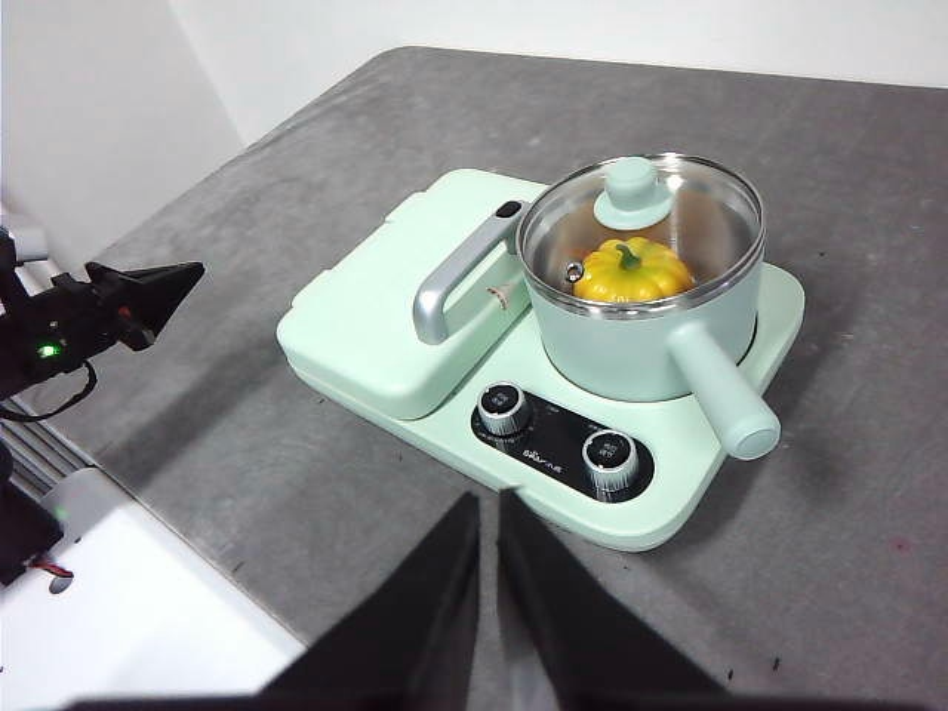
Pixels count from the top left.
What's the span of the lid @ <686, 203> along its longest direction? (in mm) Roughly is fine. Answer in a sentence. The maximum extent of the lid @ <686, 203> is roughly 154 mm.
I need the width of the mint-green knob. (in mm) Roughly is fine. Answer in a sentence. The span of the mint-green knob from edge to edge is 42 mm.
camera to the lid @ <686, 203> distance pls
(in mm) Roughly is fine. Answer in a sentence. In camera coordinates, the lid @ <686, 203> has a depth of 456 mm.
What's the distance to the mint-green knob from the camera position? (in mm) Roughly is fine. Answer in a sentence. Along the camera's viewing axis, the mint-green knob is 413 mm out.
